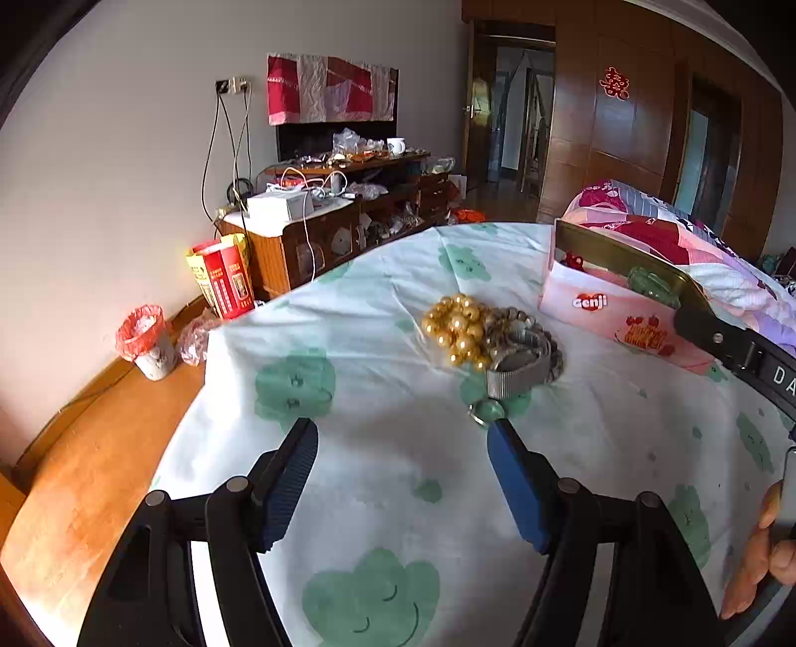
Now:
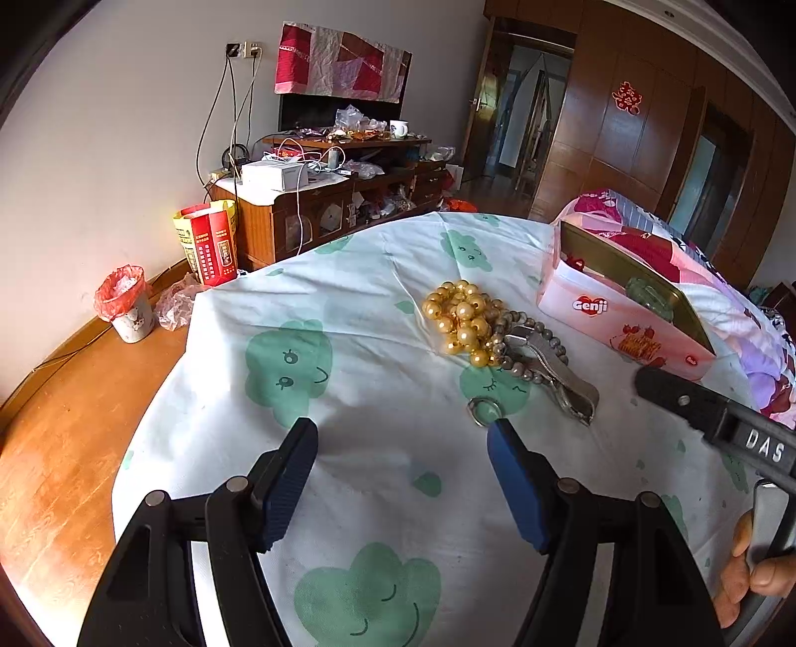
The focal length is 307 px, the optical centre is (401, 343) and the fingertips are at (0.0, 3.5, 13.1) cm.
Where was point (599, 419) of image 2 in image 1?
[605, 414]
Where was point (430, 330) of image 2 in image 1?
[430, 345]
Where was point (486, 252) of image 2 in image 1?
[484, 261]
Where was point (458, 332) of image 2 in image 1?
[457, 344]
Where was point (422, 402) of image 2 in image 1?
[423, 414]
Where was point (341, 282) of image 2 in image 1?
[343, 308]
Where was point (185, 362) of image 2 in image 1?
[203, 394]
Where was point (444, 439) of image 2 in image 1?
[444, 447]
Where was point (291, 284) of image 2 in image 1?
[297, 314]
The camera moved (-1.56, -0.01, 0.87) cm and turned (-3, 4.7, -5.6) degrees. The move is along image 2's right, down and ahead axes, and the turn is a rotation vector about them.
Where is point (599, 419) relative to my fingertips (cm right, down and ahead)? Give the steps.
In image 1: (605, 414)
Lens distortion: large, but it mostly cancels out here
Corrected for the turn = (605, 414) rotated by (3, -4.7, 5.6) degrees = (562, 411)
Disparity in x = 562 - 599 = -37 px
Pixels from centre = 562 - 401 = 161 px
Depth = (focal length · move right - pixels from centre · move ahead) / disparity = (307 · (-1.56) - 161 · 0.87) / (-37) = (-478.92 - 140.07) / (-37) = -618.99 / (-37) = 16.7 cm
Right of the camera ≈ 13.1 cm
Down from the camera ≈ 5.0 cm
Offset = (right, down, depth) - fingertips = (13.1, 5.0, 16.7) - (0.0, 3.5, 13.1) = (13.1, 1.5, 3.6) cm
Is that point where the fingertips would close? no
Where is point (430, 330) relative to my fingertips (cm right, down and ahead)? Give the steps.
In image 1: (430, 345)
Lens distortion: small
Corrected for the turn = (430, 345) rotated by (3, -4.7, 5.6) degrees = (405, 331)
Disparity in x = 405 - 430 = -25 px
Pixels from centre = 405 - 401 = 4 px
Depth = (focal length · move right - pixels from centre · move ahead) / disparity = (307 · (-1.56) - 4 · 0.87) / (-25) = (-478.92 - 3.48) / (-25) = -482.4 / (-25) = 19.3 cm
Right of the camera = (x - centre x) · depth / focal length = (430 - 401) · 19.3 / 307 = 1.8 cm
Down from the camera = (y - centre y) · depth / focal length = (330 - 343) · 19.3 / 307 = -0.8 cm
Offset = (right, down, depth) - fingertips = (1.8, -0.8, 19.3) - (0.0, 3.5, 13.1) = (1.8, -4.3, 6.2) cm
Is that point where the fingertips would close? no
